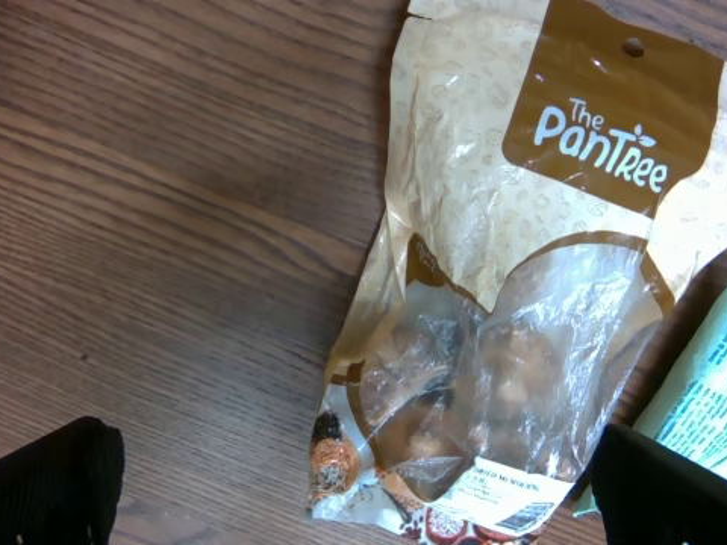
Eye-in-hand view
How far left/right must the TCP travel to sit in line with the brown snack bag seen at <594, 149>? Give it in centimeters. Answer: 8.1 centimeters to the right
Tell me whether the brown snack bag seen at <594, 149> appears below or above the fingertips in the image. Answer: above
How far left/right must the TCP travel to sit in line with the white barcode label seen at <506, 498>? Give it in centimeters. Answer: 6.1 centimeters to the right
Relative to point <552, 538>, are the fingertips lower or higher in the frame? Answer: higher
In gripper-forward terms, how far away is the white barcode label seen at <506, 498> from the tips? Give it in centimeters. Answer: 6.0 centimeters
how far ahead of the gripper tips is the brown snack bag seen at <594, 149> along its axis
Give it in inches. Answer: 3.6 inches
